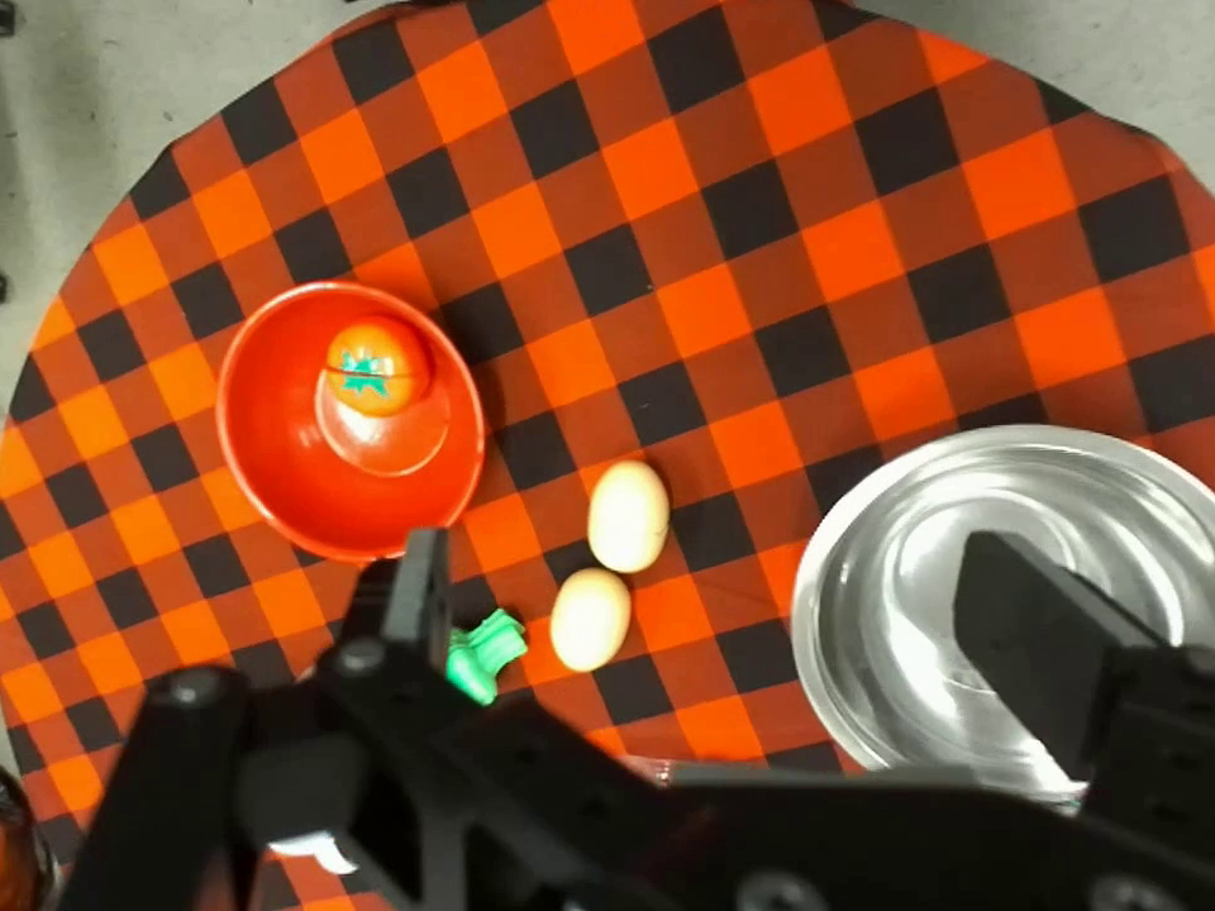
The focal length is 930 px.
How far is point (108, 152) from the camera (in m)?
1.329
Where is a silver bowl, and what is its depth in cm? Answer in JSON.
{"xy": [1072, 489], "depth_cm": 43.6}
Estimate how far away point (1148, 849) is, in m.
0.078
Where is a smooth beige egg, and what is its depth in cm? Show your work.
Pixel: (594, 596)
Edges: (577, 669), (602, 570)
Span in pixels = sqrt((602 - 577)**2 + (669 - 570)**2) = 102 px
True span ~ 6.3 cm
Distance from the camera = focal length * true span / span in pixels = 930 * 6.3 / 102 = 57.4 cm
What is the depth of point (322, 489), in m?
0.571
